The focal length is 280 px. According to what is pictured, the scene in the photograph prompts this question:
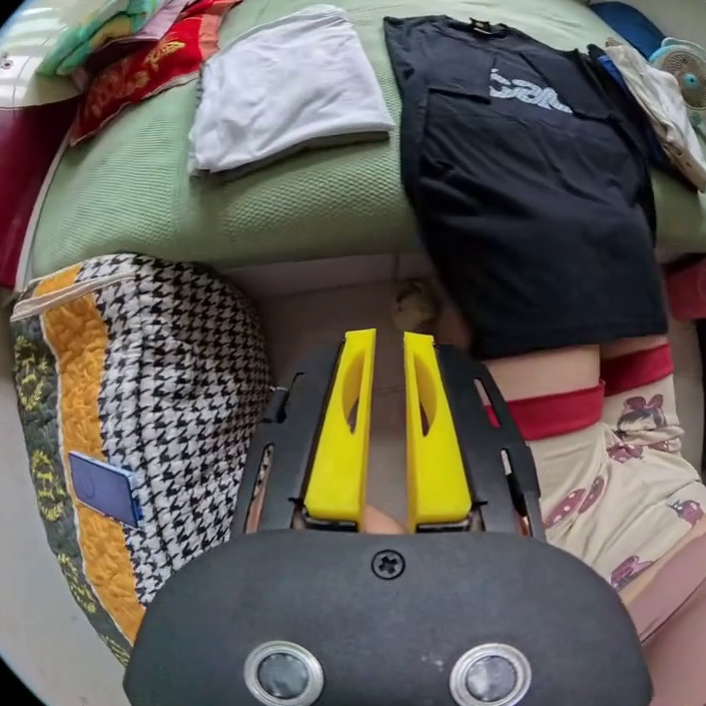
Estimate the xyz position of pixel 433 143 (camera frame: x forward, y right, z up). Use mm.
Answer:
(321, 103, 297)

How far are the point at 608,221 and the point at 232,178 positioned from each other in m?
0.539

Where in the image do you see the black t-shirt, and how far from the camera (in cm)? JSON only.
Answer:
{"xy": [530, 194], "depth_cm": 29.2}

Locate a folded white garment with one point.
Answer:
(285, 89)

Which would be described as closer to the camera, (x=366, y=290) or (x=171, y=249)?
(x=171, y=249)

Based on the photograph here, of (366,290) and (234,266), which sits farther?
(366,290)

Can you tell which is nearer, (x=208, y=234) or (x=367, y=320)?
(x=208, y=234)

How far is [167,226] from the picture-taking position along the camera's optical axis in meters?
0.343

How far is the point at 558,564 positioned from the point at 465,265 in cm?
34.6

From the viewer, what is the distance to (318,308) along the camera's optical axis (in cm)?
73.7

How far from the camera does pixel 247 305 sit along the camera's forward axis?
640 mm

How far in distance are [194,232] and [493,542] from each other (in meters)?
0.452

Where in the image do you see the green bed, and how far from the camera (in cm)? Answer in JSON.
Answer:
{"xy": [309, 205], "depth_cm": 34.7}

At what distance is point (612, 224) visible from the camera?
259 mm

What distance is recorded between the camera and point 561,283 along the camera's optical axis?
10.71 inches

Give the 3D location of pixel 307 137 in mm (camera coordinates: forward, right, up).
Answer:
(315, -71, 288)

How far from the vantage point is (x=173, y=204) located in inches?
13.34

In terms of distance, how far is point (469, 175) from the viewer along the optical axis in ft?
1.007

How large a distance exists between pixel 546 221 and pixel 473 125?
196 mm

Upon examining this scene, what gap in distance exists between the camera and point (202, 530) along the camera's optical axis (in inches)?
14.25
